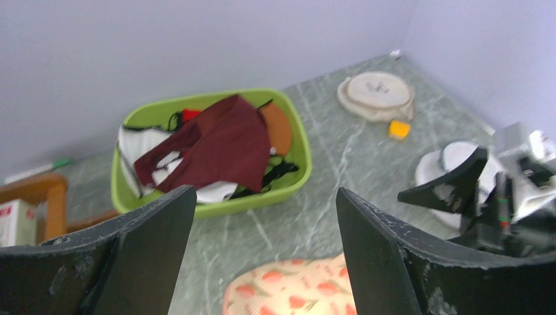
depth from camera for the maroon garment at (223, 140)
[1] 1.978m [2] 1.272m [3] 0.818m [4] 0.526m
4
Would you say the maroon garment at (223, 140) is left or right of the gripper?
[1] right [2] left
2
